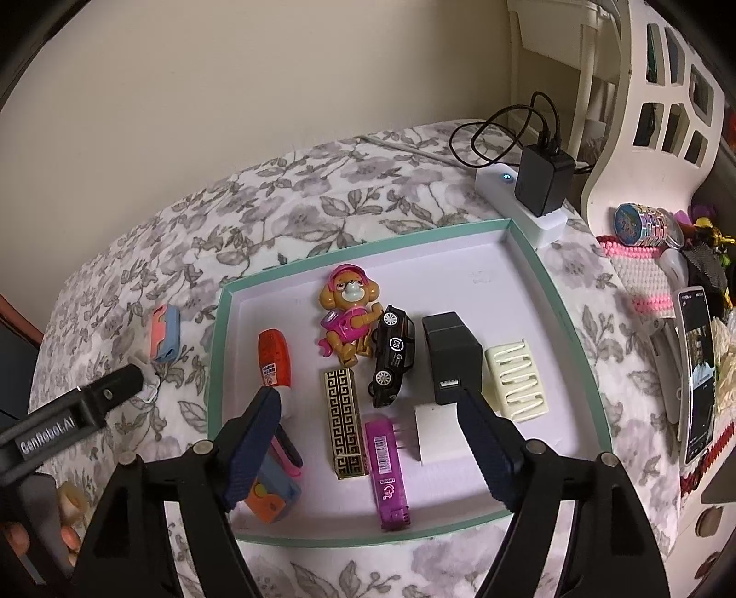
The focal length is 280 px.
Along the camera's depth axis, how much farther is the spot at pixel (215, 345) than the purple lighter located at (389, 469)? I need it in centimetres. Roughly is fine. 6 centimeters
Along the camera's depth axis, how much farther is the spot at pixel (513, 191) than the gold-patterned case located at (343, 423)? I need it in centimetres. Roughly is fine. 7 centimeters
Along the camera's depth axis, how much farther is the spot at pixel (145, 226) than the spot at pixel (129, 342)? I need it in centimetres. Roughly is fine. 16 centimeters
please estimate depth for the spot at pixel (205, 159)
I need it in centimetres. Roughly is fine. 42 centimeters
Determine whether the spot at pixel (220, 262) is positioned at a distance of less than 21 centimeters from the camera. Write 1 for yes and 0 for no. 0
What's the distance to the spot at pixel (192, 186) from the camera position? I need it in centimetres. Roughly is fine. 45 centimeters
